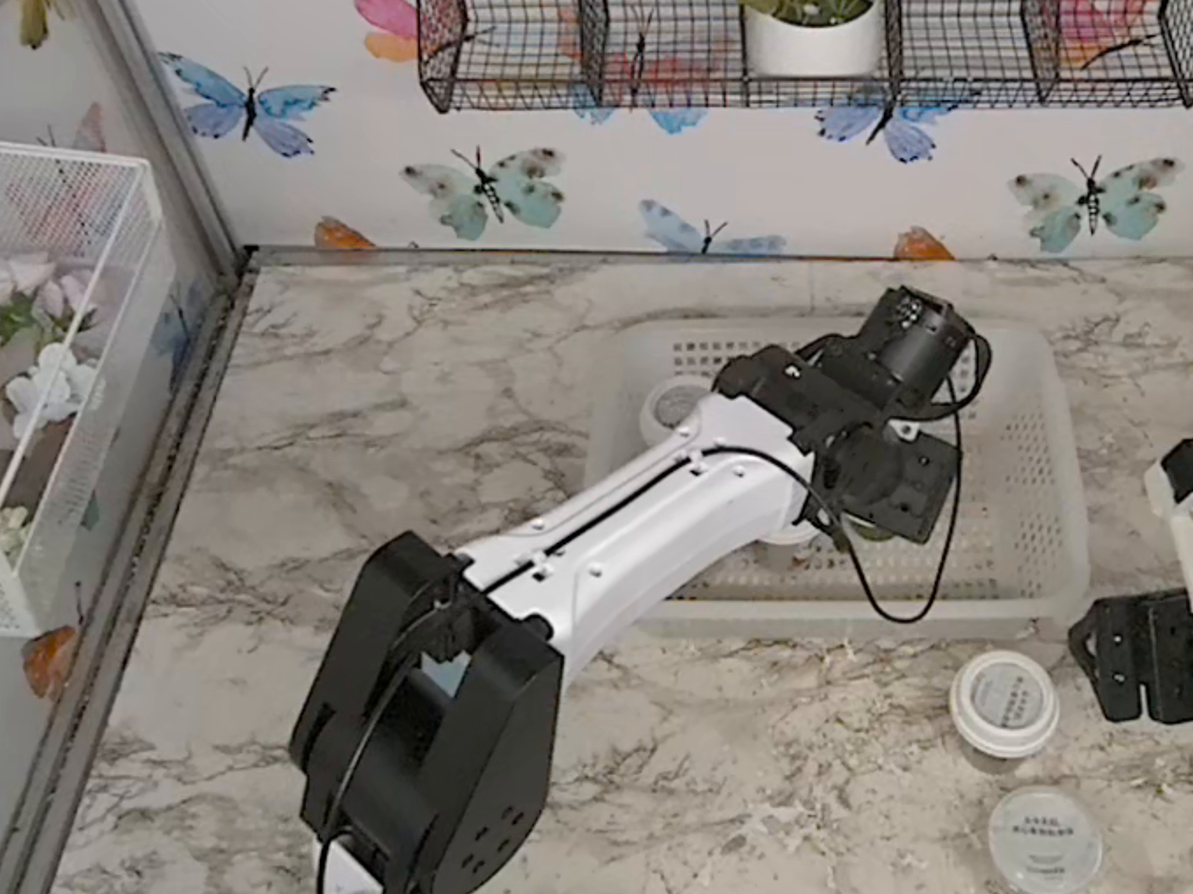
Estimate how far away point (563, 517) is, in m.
0.566
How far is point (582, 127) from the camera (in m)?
1.156
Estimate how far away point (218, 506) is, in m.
1.063
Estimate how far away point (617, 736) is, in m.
0.934
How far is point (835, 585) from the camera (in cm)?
101.6
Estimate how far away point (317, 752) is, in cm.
53.9
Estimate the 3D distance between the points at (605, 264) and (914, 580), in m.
0.447
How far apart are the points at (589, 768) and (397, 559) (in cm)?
43.8
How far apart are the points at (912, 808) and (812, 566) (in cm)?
19.8
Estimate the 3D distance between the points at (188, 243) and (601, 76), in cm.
48.0
